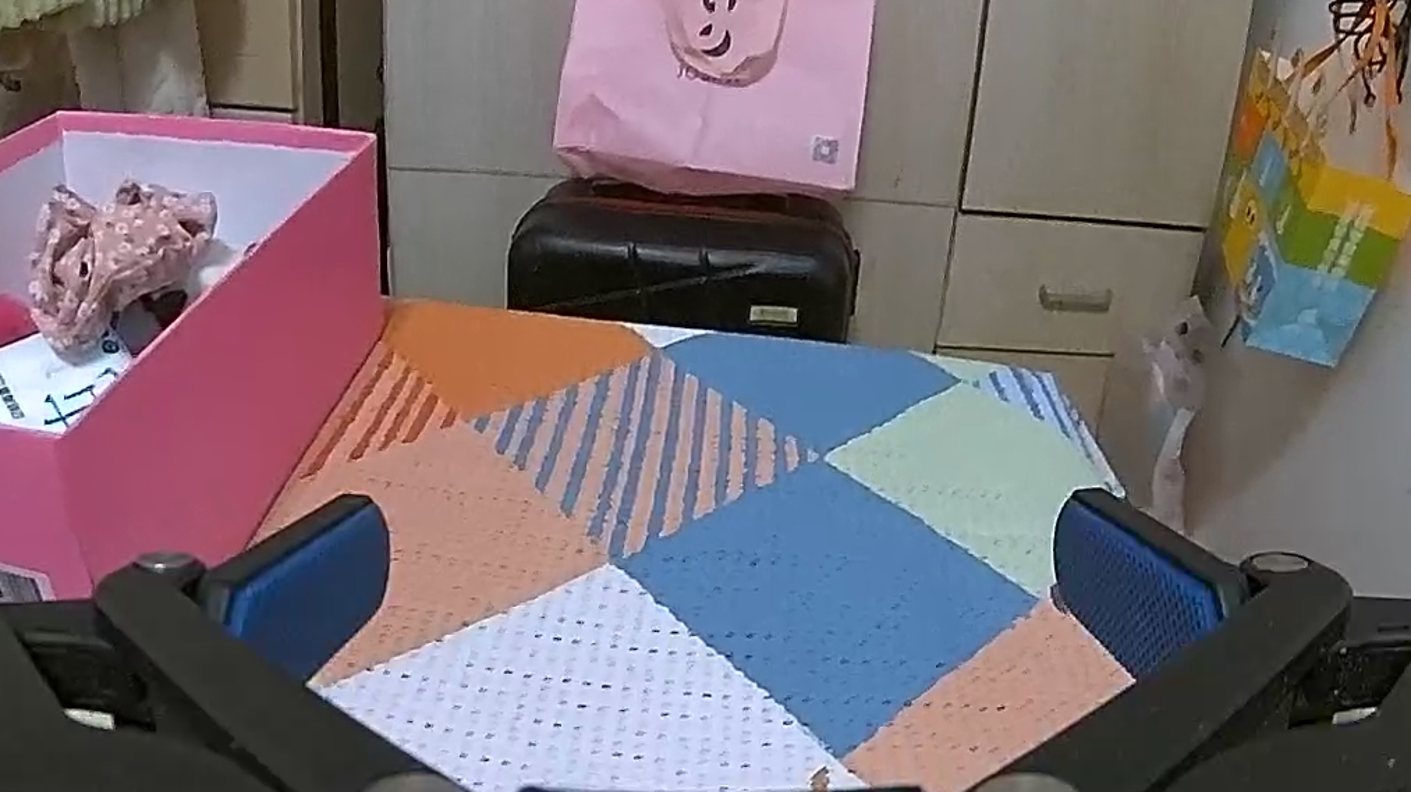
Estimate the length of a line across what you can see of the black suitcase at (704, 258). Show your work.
Real span ≈ 35.7 cm
Edges: (513, 240), (857, 273)
Span in the image = √((857 − 513)² + (273 − 240)²) = 346 px
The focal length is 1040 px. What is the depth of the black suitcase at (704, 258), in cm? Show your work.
Distance = focal length × real span ÷ span in the image = 1040 × 35.7 ÷ 346 = 107.3 cm
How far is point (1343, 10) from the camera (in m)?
0.850
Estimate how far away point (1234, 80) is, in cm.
118.7
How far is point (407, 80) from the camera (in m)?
1.204
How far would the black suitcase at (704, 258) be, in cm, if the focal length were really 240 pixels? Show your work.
Distance = focal length × real span ÷ span in the image = 240 × 35.7 ÷ 346 = 24.8 cm
